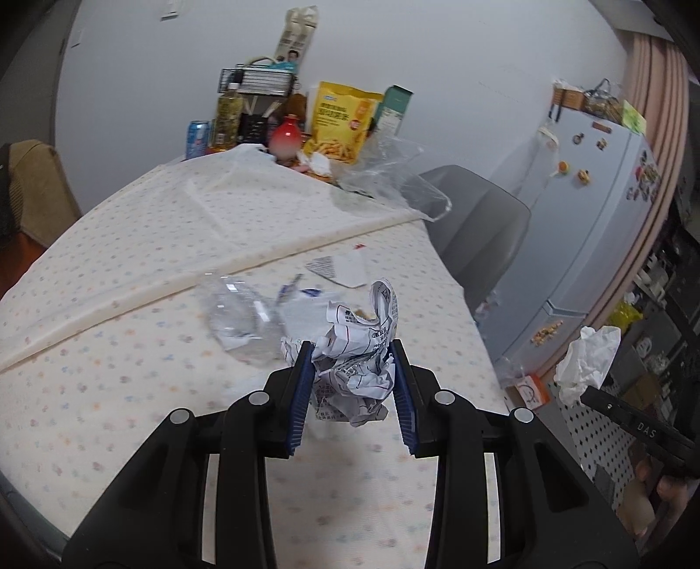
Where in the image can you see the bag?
(586, 363)

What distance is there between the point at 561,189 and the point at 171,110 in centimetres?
170.2

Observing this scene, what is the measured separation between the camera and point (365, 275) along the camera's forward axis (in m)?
0.36

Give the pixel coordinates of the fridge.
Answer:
(604,219)

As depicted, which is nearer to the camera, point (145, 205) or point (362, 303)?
point (362, 303)

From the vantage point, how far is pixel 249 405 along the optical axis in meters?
0.07

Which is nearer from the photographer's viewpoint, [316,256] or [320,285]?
[320,285]

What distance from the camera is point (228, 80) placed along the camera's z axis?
65.1 centimetres

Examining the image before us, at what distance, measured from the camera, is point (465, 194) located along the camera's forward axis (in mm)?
829

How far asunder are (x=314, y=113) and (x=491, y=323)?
4.049ft

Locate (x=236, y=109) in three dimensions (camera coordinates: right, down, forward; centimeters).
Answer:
(-34.8, -52.4, 65.2)

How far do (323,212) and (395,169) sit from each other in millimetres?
164

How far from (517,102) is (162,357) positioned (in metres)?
1.46

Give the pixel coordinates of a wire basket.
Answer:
(256, 83)

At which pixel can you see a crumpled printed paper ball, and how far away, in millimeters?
(357, 363), 114 millimeters

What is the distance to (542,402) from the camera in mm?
1067

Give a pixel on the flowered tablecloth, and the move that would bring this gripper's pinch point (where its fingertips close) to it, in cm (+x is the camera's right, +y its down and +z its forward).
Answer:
(131,350), offset (-20.3, 3.1, 5.3)

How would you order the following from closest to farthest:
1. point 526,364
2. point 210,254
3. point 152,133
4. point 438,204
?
point 210,254 < point 438,204 < point 152,133 < point 526,364

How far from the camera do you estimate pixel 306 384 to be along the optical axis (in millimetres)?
92

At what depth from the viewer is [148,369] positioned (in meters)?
0.18

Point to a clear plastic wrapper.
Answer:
(241,311)

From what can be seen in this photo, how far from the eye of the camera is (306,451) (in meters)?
0.18

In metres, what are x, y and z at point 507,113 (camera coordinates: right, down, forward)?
(0.721, -0.764, 0.895)
